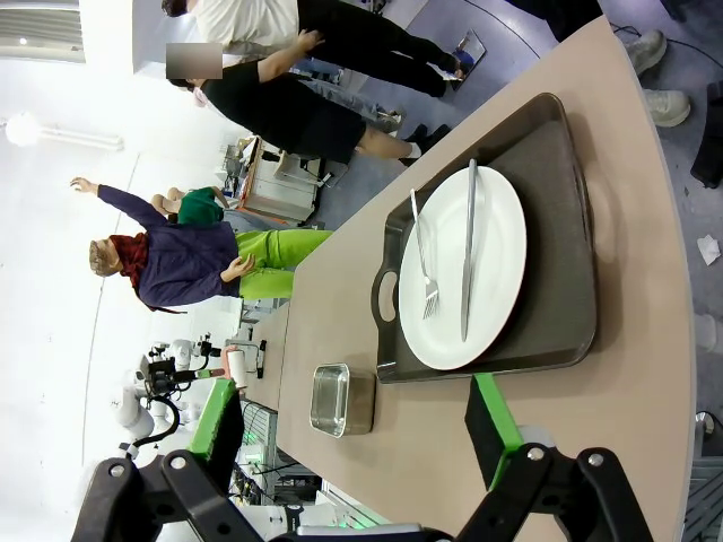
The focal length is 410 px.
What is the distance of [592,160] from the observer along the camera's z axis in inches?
13.85

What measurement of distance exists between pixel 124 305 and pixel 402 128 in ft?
12.080

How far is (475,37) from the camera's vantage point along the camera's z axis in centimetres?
197.2

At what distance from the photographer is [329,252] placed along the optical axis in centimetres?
106.6

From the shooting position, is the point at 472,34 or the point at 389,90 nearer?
the point at 472,34

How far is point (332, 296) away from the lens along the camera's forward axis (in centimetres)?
97.7

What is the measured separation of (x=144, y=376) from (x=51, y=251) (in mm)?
4257

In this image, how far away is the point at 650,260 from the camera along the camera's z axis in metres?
0.281

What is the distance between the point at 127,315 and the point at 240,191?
6.727 ft

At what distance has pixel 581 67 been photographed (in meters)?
0.370

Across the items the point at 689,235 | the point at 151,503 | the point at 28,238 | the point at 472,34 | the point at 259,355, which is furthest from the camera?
the point at 28,238

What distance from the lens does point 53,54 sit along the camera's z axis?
3219 millimetres

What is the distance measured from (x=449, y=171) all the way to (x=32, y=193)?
542.6 centimetres

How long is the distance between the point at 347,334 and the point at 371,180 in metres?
2.293

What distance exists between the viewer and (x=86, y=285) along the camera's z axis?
159.64 inches

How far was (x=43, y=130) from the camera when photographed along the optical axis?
387.5 centimetres

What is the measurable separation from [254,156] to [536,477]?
393.4cm

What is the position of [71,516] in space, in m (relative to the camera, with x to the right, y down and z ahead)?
(-3.302, 2.708, 3.223)

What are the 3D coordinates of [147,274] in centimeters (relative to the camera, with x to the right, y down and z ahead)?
(-112.3, -1.7, 194.2)

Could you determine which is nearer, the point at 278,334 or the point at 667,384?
the point at 667,384

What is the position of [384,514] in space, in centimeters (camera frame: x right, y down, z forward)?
(3.5, 36.8, 56.6)

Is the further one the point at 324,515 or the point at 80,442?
the point at 80,442

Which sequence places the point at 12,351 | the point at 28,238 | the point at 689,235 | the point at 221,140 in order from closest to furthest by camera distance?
the point at 689,235 < the point at 12,351 < the point at 28,238 < the point at 221,140
